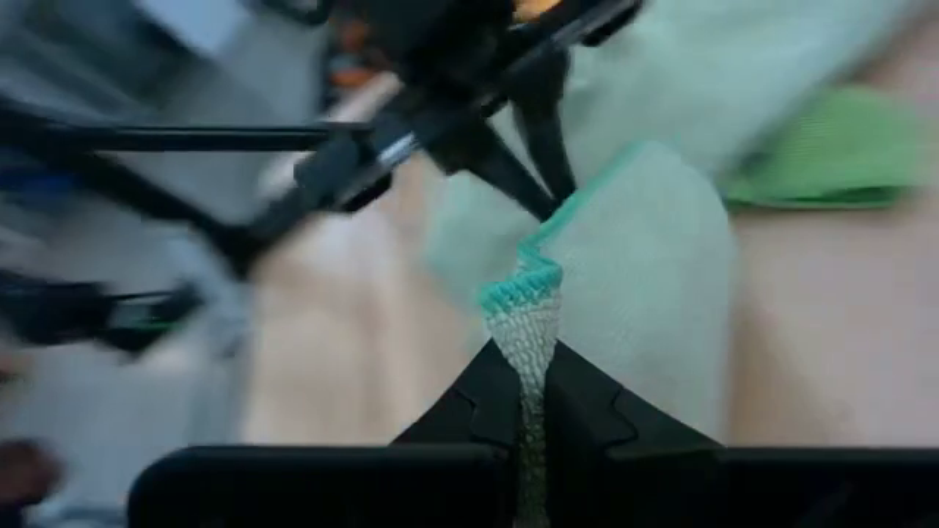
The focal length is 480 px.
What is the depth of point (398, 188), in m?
0.48
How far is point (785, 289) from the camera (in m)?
0.22
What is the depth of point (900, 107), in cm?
22.8
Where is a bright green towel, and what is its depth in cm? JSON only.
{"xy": [842, 160], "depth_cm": 21.7}
